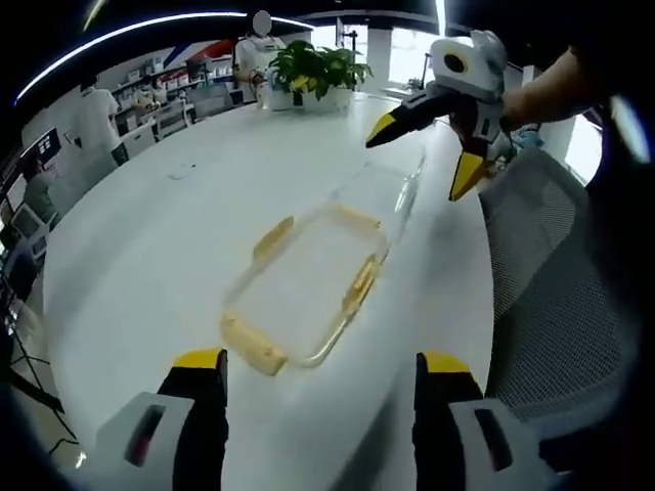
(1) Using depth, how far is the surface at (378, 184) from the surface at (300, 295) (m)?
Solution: I get 0.233 meters.
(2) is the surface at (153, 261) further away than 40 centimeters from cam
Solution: Nope.
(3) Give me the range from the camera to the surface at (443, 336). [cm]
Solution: That's 16.8 centimeters.
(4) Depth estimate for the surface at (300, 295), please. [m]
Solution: Maybe 0.198 meters.
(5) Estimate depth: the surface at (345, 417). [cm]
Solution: Approximately 12.6 centimeters.
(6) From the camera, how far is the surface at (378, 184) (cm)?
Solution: The surface at (378, 184) sits about 33.7 centimeters away.
